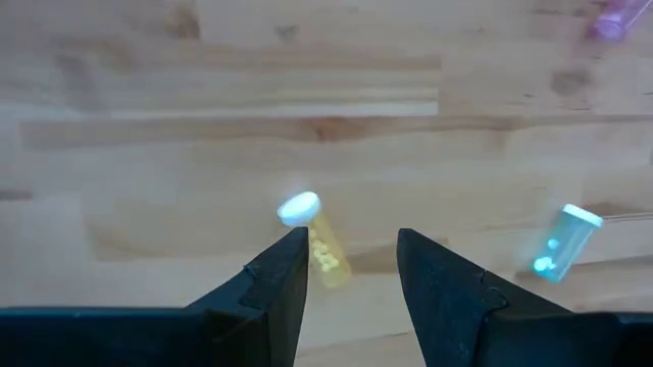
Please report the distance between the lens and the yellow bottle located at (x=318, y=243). 24.4 cm
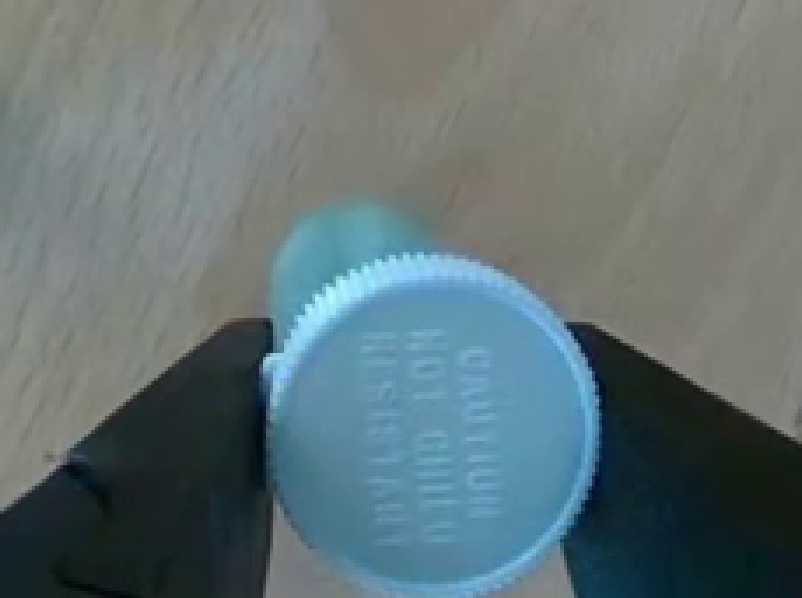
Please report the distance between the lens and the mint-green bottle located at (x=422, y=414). 8.9 cm
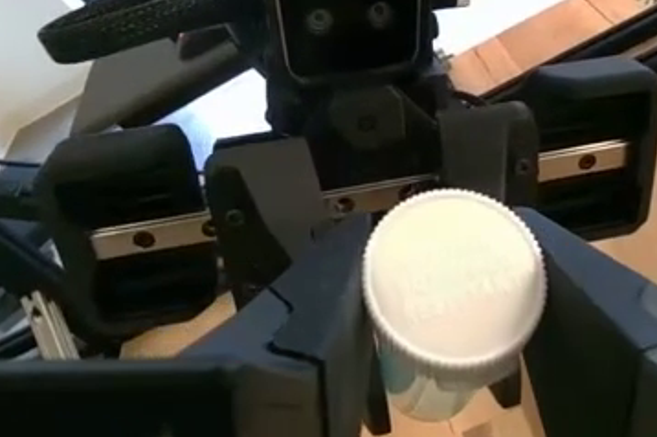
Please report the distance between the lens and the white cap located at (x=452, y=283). 8.4 cm
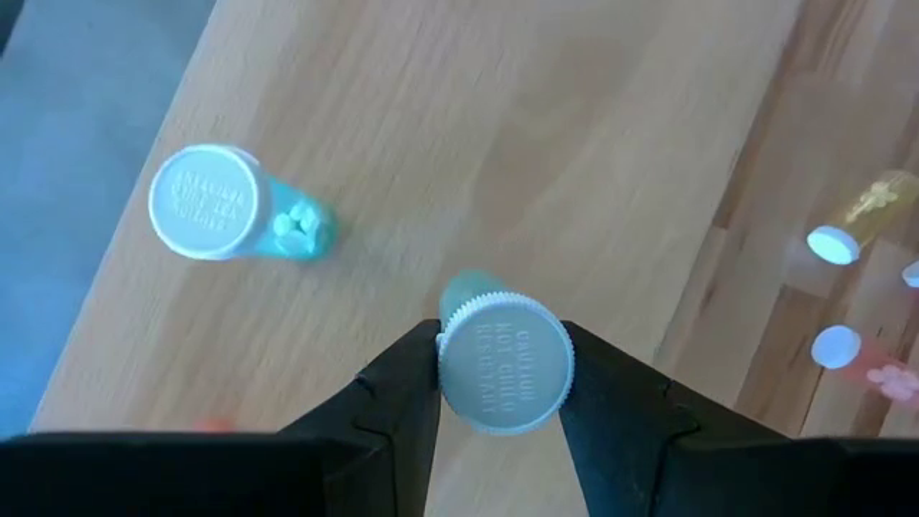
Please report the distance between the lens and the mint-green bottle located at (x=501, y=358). 8.8 cm
